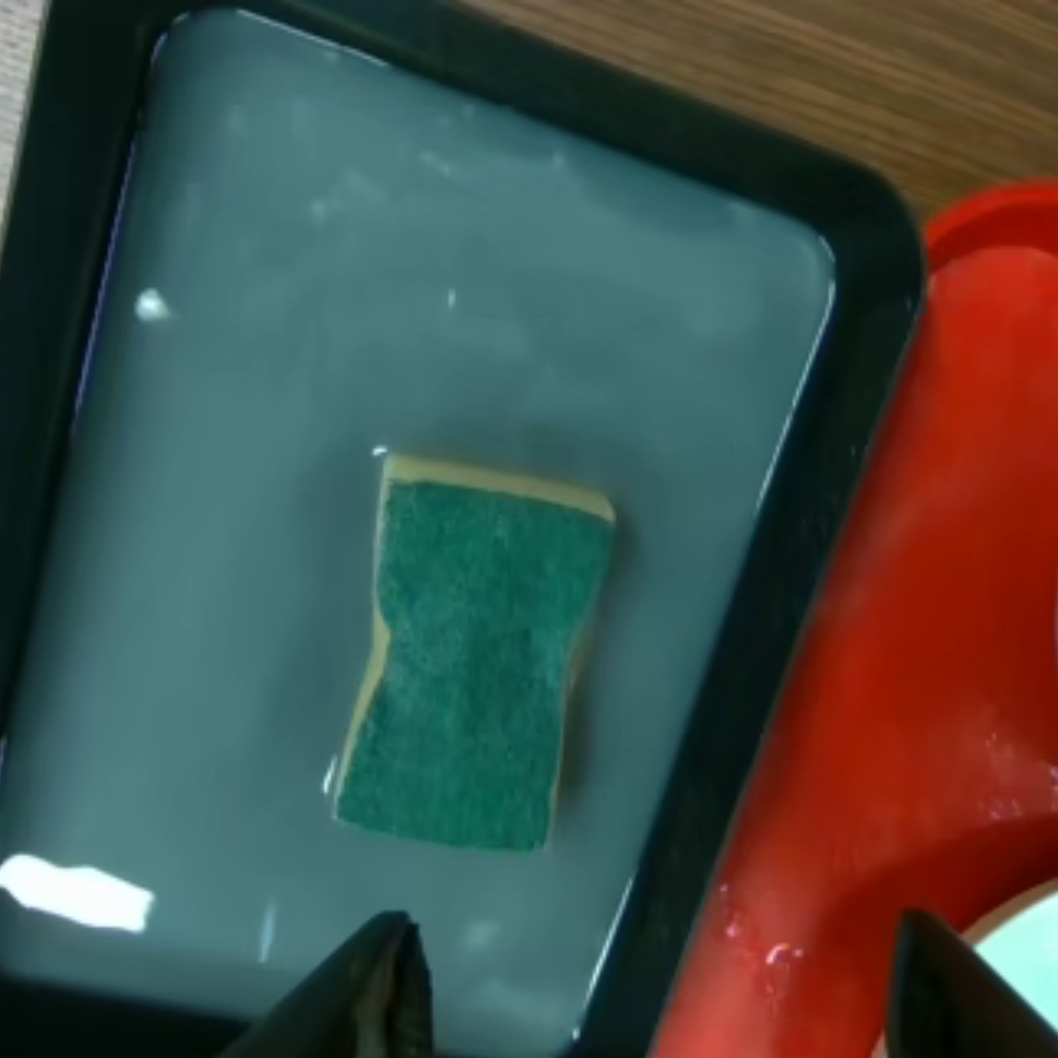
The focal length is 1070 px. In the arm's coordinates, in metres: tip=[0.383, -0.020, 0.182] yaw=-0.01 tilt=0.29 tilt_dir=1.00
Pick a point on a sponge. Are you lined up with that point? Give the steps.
Sponge: at (496, 542)
Spot straight below the gripper: (550, 588)
Error right in the picture ≈ -0.012 m
Error up in the picture ≈ 0.011 m
Picture right, in the arm's axes = (cos(yaw), sin(yaw)) = (cos(-0.01), sin(-0.01)) = (1.000, -0.010)
Picture up, in the arm's axes = (-sin(yaw), cos(yaw)) = (0.010, 1.000)
Move = error right × picture right + error up × picture up = -0.012 × (1.000, -0.010) + 0.011 × (0.010, 1.000) = (-0.012, 0.011) m
New position = tip + move = (0.383, -0.020) + (-0.012, 0.011) = (0.371, -0.009) m
Distance to move = √((-0.012)² + 0.011²) = 0.016 m
Lined up (within 0.02 m)? 0.016 < 0.02, so yes
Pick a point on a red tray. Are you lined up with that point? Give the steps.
Red tray: at (925, 804)
Spot straight below the gripper: (550, 588)
Error right in the picture ≈ 0.111 m
Error up in the picture ≈ -0.075 m
Picture right, in the arm's axes = (cos(yaw), sin(yaw)) = (cos(-0.01), sin(-0.01)) = (1.000, -0.010)
Picture up, in the arm's axes = (-sin(yaw), cos(yaw)) = (0.010, 1.000)
Move = error right × picture right + error up × picture up = 0.111 × (1.000, -0.010) + (-0.075) × (0.010, 1.000) = (0.110, -0.076) m
New position = tip + move = (0.383, -0.020) + (0.110, -0.076) = (0.493, -0.096) m
Distance to move = √(0.110² + (-0.076)²) = 0.134 m
Lined up (within 0.02 m)? 0.134 ≥ 0.02, so no
